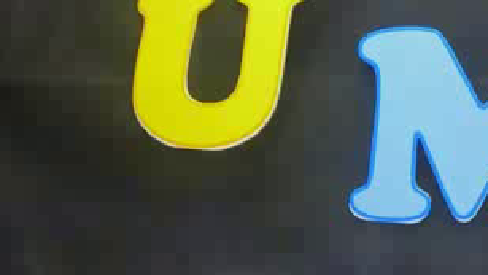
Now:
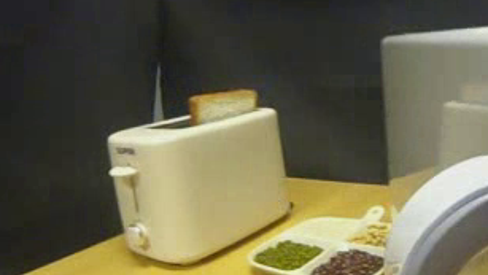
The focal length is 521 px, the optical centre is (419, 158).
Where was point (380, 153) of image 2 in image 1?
out of view
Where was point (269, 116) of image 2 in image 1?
out of view
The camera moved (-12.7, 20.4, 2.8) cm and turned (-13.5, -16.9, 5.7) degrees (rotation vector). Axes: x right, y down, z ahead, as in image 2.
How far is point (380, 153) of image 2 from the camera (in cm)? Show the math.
Same point in image 1: out of view, so can't triangulate
Estimated depth ≈ 81.0 cm
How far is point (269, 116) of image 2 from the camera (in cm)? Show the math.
Same point in image 1: out of view, so can't triangulate
Estimated depth ≈ 61.2 cm
